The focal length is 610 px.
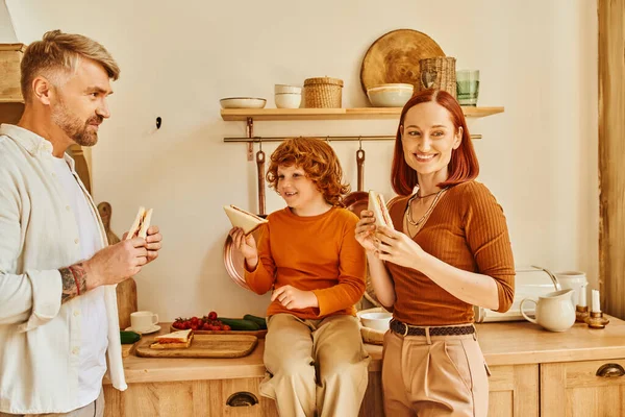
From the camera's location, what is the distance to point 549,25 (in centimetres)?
265

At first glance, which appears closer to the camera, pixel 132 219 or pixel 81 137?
pixel 81 137

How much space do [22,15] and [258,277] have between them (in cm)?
145

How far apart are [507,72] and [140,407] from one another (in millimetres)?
1986

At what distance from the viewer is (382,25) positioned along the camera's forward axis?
8.48 ft

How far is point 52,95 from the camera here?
161cm

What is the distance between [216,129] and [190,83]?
0.22 m

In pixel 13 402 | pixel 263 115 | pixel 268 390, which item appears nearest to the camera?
pixel 13 402

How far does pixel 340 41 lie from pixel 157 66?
0.77 metres

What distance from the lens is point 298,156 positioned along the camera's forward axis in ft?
6.64

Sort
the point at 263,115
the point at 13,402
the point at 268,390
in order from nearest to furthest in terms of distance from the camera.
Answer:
1. the point at 13,402
2. the point at 268,390
3. the point at 263,115

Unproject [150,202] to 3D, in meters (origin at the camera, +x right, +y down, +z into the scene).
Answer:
(-0.67, -0.02, 2.55)

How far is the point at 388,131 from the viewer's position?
2646 mm

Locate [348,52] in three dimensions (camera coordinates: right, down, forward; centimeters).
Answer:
(15, -66, 258)

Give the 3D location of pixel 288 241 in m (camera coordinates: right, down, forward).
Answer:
(-0.08, 0.11, 2.08)

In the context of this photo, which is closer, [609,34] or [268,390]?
[268,390]

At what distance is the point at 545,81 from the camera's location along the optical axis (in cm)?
266

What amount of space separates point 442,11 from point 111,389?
197 centimetres

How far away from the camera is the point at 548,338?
2.22 metres

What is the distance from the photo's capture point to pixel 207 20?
2521mm

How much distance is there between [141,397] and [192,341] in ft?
0.89

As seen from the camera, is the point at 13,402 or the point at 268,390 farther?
the point at 268,390

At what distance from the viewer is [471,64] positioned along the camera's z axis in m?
2.63
